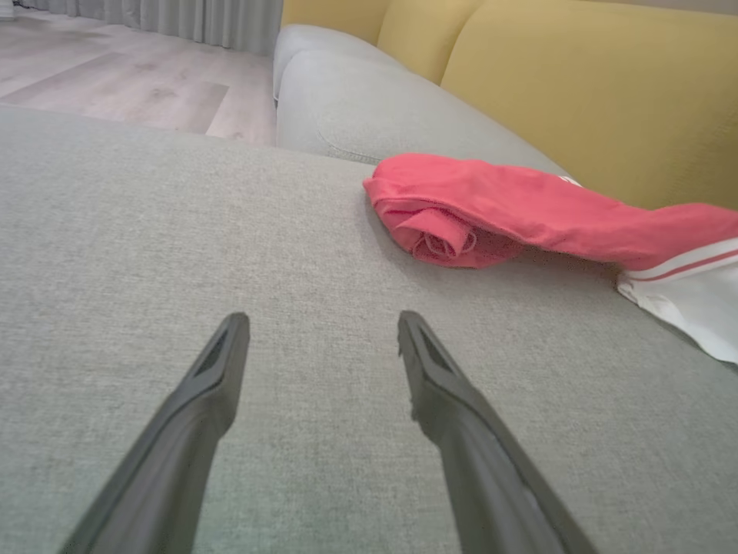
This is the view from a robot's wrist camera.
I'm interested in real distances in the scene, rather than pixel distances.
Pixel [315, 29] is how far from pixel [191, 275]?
233.7 cm.
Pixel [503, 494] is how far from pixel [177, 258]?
18.3 cm.
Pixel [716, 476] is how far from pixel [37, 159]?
44.2 cm.
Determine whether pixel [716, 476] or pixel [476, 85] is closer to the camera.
Pixel [716, 476].
